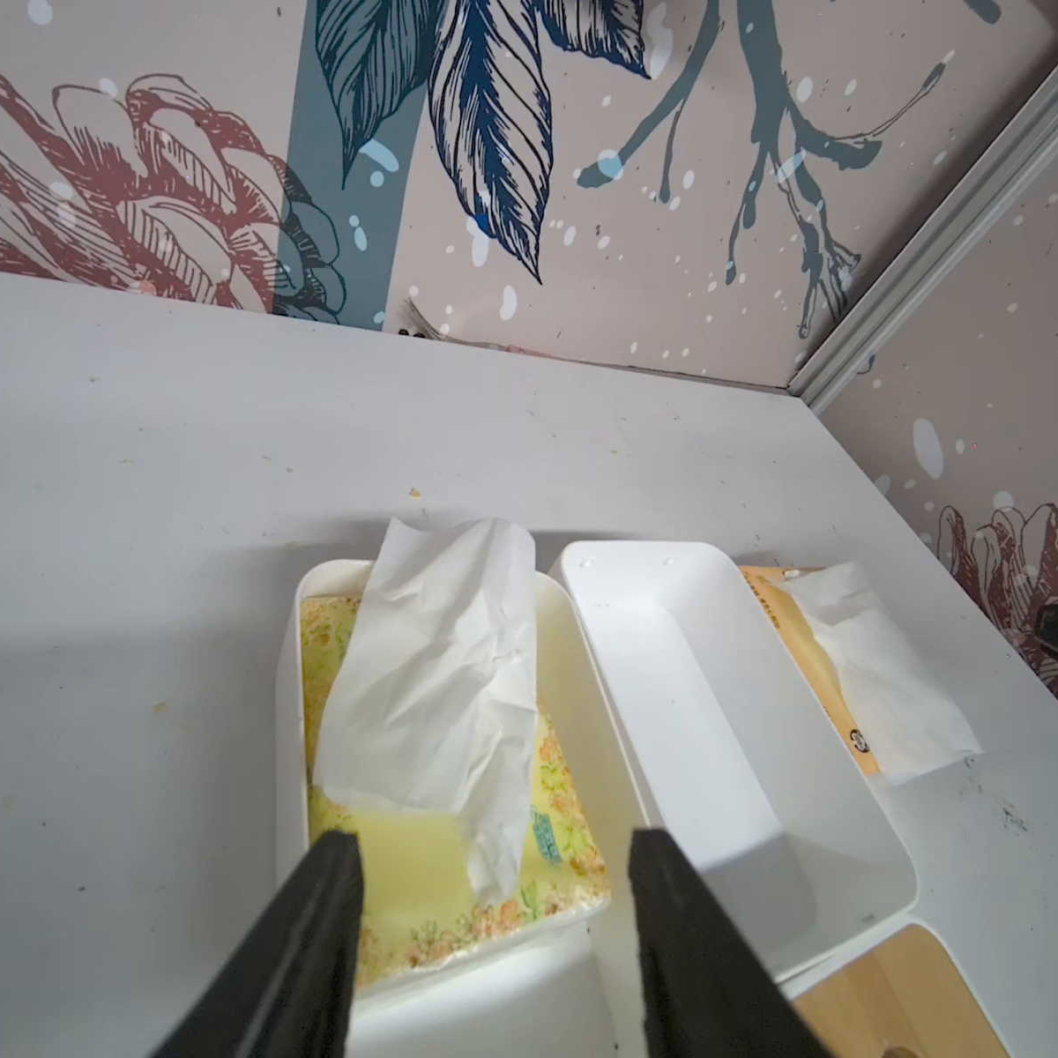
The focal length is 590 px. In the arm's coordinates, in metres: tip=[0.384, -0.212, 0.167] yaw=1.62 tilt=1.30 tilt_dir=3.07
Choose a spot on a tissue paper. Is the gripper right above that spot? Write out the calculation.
Tissue paper: pixel (426, 733)
Where the gripper would land: (316, 1020)
Gap right in the picture ≈ 0.009 m
Gap up in the picture ≈ 0.063 m
Picture right, in the arm's axes = (cos(yaw), sin(yaw)) = (cos(1.62), sin(1.62)) = (-0.049, 0.999)
Picture up, in the arm's axes = (-sin(yaw), cos(yaw)) = (-0.999, -0.049)
Move = gap right × picture right + gap up × picture up = 0.009 × (-0.049, 0.999) + 0.063 × (-0.999, -0.049) = (-0.063, 0.006) m
Goal = tip + move = (0.384, -0.212) + (-0.063, 0.006) = (0.321, -0.206) m
Length of the move = √((-0.063)² + 0.006²) = 0.063 m
Lined up (within 0.02 m)? 0.063 ≥ 0.02, so no
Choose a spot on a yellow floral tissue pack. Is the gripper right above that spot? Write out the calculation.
Yellow floral tissue pack: pixel (426, 923)
Where the gripper would land: (316, 1020)
Gap right in the picture ≈ 0.020 m
Gap up in the picture ≈ 0.016 m
Picture right, in the arm's axes = (cos(yaw), sin(yaw)) = (cos(1.62), sin(1.62)) = (-0.049, 0.999)
Picture up, in the arm's axes = (-sin(yaw), cos(yaw)) = (-0.999, -0.049)
Move = gap right × picture right + gap up × picture up = 0.020 × (-0.049, 0.999) + 0.016 × (-0.999, -0.049) = (-0.017, 0.019) m
Goal = tip + move = (0.384, -0.212) + (-0.017, 0.019) = (0.367, -0.193) m
Length of the move = √((-0.017)² + 0.019²) = 0.025 m
Lined up (within 0.02 m)? 0.025 ≥ 0.02, so no
